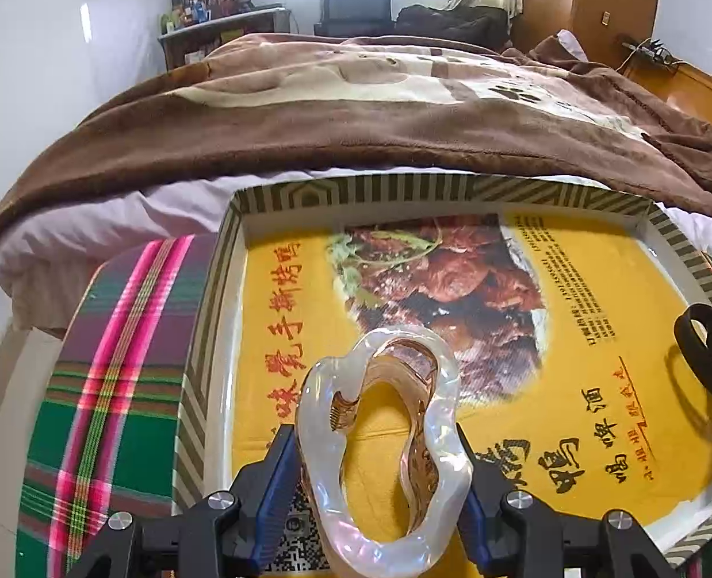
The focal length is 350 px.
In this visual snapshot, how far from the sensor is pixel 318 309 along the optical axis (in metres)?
0.178

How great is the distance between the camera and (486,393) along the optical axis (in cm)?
14.2

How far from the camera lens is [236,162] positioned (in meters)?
0.376

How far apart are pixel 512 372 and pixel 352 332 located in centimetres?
7.8

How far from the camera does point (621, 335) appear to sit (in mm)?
162

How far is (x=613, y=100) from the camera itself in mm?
946

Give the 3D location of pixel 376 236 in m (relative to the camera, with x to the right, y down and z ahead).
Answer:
(0.013, -0.033, 0.218)

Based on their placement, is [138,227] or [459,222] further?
[138,227]

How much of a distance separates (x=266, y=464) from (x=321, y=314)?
0.100 meters

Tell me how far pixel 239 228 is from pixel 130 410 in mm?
122

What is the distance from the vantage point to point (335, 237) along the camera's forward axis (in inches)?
8.61

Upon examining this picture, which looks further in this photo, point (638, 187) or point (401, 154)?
point (638, 187)

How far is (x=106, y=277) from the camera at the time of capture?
0.209 meters

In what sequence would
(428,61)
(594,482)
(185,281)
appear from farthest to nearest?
(428,61) → (185,281) → (594,482)

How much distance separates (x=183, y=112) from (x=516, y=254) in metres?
0.544

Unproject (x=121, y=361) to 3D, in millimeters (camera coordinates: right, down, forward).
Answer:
(-130, 35, 161)

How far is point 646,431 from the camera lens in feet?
0.396
